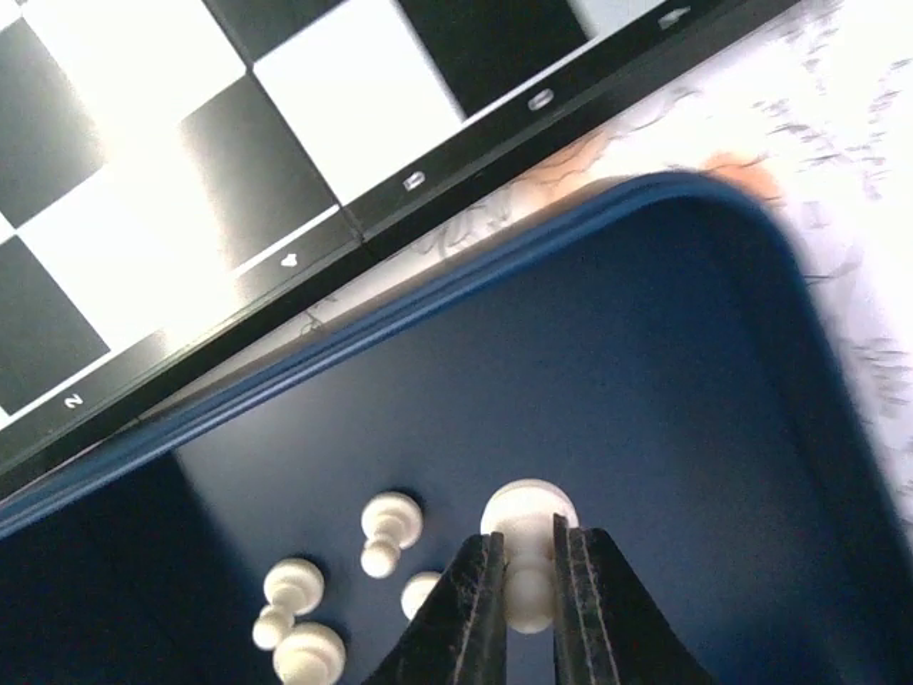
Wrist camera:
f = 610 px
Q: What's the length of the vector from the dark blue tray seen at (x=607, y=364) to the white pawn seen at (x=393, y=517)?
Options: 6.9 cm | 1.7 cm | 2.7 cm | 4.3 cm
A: 6.9 cm
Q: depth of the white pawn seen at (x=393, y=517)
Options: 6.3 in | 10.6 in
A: 6.3 in
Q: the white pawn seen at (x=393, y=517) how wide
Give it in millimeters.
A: 15 mm
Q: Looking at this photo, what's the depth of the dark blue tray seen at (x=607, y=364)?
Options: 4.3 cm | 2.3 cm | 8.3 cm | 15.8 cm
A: 15.8 cm
